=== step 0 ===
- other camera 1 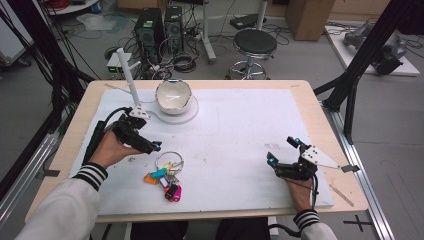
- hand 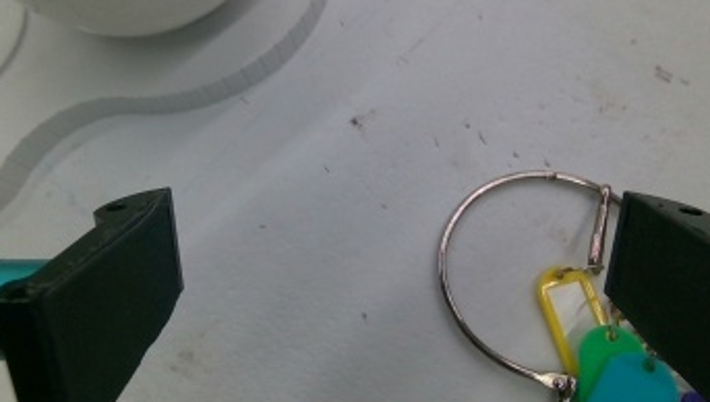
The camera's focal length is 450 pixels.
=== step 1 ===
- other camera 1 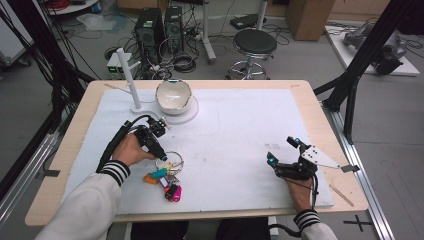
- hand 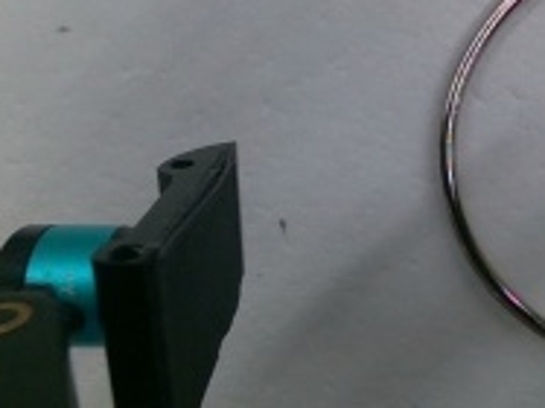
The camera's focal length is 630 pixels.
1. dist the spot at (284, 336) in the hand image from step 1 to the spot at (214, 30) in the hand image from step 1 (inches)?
2.5 inches.
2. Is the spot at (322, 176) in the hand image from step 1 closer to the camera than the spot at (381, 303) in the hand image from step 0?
Yes.
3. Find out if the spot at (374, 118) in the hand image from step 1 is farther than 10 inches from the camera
No.
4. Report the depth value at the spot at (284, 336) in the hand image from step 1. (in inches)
5.3 inches.
